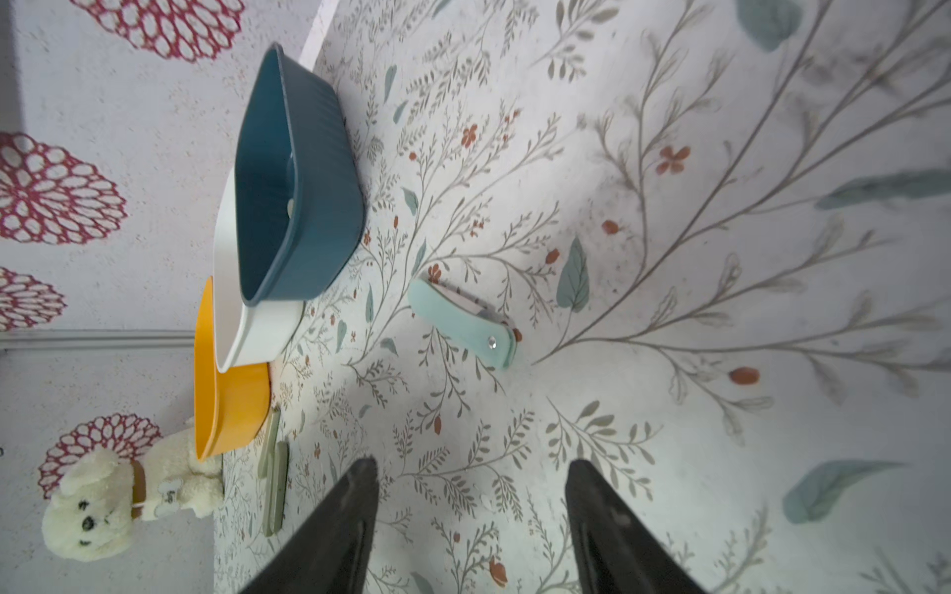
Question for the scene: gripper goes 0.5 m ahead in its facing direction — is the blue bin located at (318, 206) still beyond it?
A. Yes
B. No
B.
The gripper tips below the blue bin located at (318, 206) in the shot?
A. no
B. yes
B.
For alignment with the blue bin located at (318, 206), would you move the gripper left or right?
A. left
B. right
A.
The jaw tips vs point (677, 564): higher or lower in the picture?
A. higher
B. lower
A.
